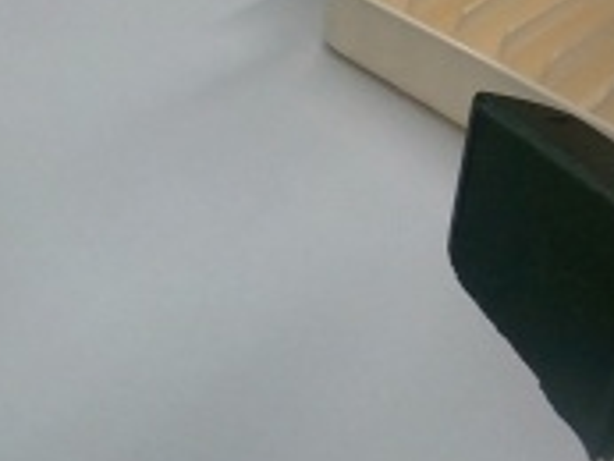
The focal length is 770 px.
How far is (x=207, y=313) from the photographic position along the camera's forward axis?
313 mm

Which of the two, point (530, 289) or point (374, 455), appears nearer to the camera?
point (530, 289)

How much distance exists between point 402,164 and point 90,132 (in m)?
0.155

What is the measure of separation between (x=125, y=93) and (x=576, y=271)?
0.340 m

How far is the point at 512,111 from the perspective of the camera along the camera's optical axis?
0.337 feet

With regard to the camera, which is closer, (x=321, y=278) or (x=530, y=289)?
(x=530, y=289)

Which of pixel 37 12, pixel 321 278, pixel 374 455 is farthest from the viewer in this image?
pixel 37 12

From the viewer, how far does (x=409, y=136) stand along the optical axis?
0.400 meters

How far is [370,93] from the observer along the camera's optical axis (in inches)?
16.54

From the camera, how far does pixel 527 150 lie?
9.8cm

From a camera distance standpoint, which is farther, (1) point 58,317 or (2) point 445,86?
(2) point 445,86

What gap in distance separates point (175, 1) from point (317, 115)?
130 millimetres

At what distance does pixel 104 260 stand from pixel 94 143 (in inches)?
2.95

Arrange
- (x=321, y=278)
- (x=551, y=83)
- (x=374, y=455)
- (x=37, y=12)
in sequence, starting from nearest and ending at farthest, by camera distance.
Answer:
(x=374, y=455)
(x=321, y=278)
(x=551, y=83)
(x=37, y=12)

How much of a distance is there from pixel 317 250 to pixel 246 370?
6.9cm

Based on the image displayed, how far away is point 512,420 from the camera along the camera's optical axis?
0.989 feet

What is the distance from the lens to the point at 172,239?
33.6 centimetres

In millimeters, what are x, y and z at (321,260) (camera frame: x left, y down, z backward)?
(-5, 13, -339)

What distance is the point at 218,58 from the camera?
1.400ft

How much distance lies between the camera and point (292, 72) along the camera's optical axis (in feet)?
1.397

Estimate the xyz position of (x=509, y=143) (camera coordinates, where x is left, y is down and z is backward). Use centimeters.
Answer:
(-2.4, -1.1, -10.1)

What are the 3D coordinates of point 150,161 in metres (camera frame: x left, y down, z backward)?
(0.076, -0.034, -0.366)

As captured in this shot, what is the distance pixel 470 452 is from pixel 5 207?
216 mm
